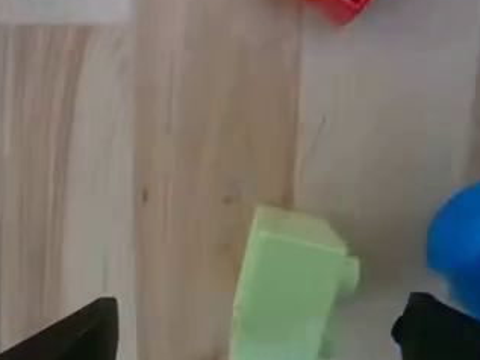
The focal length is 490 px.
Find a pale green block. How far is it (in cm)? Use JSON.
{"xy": [302, 273], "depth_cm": 10.3}
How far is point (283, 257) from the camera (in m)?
0.103
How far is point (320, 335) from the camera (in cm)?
10.5
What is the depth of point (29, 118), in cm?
13.1
